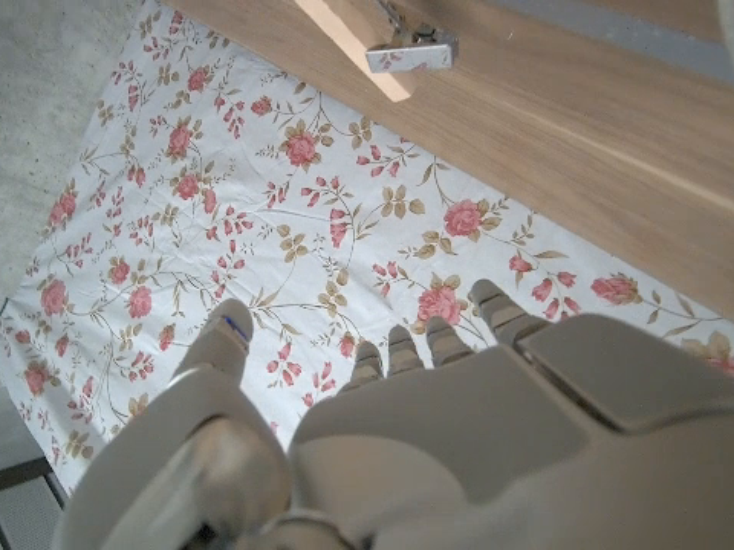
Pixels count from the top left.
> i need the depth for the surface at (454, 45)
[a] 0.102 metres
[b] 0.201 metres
[b]
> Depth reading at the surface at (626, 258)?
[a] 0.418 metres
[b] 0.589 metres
[a]
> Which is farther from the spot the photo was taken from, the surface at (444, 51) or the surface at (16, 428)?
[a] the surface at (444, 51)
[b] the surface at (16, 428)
[b]
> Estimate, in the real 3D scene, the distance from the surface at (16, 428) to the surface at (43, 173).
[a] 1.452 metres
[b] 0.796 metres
[b]
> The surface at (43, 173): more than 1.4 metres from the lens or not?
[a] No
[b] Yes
[a]
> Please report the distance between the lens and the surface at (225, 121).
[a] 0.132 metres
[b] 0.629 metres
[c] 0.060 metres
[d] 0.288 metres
[b]
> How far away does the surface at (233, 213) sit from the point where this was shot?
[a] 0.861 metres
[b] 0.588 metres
[b]
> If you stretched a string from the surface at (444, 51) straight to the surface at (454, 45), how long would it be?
0.006 metres
